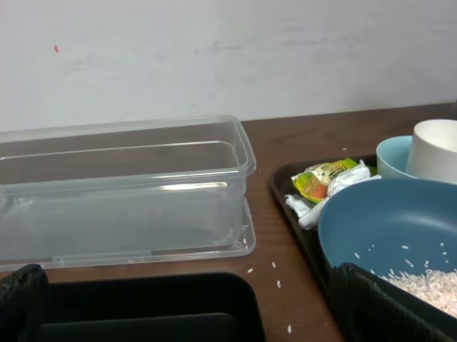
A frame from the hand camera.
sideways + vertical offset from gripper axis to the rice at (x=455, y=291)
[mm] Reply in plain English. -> Aligning the claw with the rice at (x=455, y=291) in the end effector's frame takes 223 millimeters right and 129 millimeters down.
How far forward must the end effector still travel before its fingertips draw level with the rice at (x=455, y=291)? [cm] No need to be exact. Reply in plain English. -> Along where the gripper points, the separation between its tips and the rice at (x=455, y=291) is 11 centimeters.
